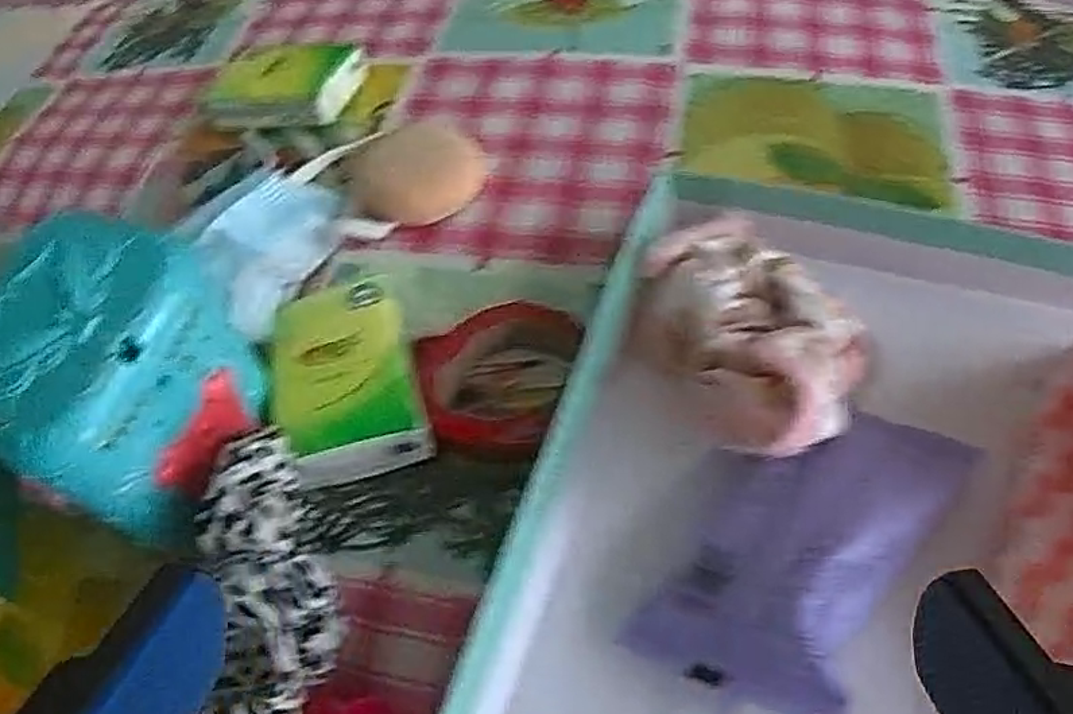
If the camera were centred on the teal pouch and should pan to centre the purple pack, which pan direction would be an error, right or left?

left

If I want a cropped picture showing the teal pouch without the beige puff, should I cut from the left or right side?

right

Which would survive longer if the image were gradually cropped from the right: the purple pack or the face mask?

the face mask

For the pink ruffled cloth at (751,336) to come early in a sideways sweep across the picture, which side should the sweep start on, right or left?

right

